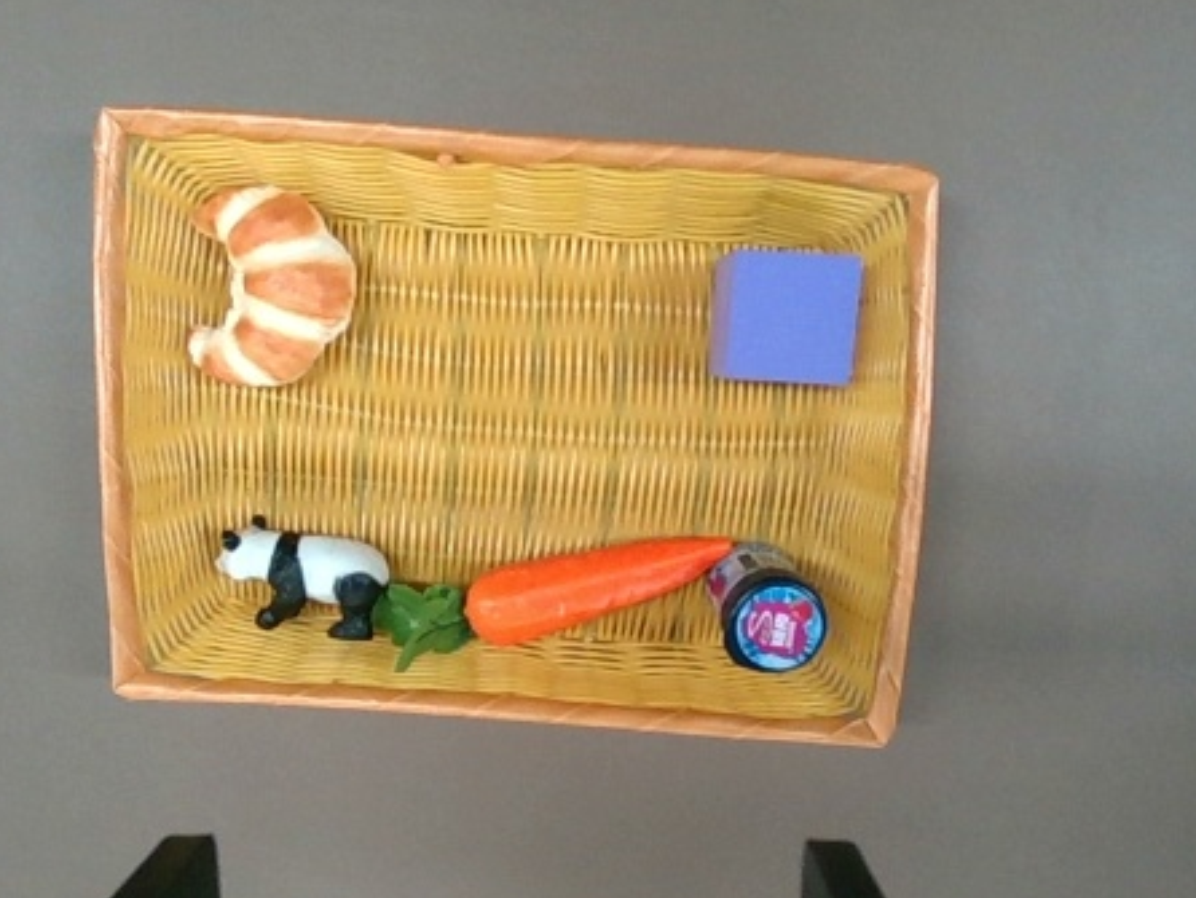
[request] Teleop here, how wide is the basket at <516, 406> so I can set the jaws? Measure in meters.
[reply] About 0.283 m across.
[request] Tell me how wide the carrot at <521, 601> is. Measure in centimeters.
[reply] About 3.4 cm, judging by the image.
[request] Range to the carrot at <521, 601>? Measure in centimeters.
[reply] Depth: 54.3 cm.
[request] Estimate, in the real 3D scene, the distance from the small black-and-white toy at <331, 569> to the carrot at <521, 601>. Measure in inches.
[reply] Around 4.0 in, point to point.
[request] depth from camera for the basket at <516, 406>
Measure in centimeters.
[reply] Approximately 56.1 cm.
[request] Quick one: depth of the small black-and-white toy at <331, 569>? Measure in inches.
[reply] It's roughly 21.4 in from the lens.
